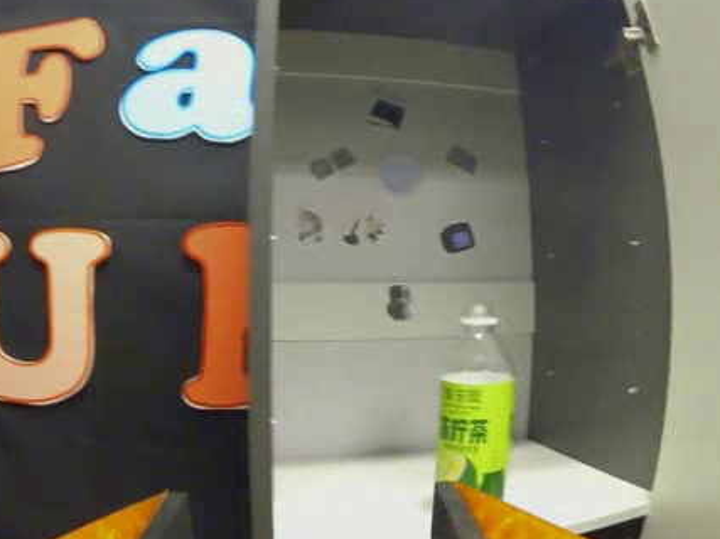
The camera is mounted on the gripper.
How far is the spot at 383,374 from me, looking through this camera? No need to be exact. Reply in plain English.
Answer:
The distance from the camera to the spot at 383,374 is 26 inches.
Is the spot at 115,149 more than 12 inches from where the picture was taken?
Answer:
Yes
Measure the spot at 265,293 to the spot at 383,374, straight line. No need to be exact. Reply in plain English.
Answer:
A string stretched from the spot at 265,293 to the spot at 383,374 would measure 14 inches.
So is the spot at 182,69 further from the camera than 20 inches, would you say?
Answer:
Yes
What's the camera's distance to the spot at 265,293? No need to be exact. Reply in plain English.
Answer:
The range from the camera to the spot at 265,293 is 13 inches.
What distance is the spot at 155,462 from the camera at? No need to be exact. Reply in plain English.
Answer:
From where the picture was taken, the spot at 155,462 is about 28 inches away.
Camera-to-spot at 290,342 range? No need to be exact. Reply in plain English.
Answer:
From the lens, the spot at 290,342 is about 25 inches away.
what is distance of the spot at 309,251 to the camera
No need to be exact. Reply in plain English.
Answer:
Relative to the camera, the spot at 309,251 sits at a depth of 26 inches.
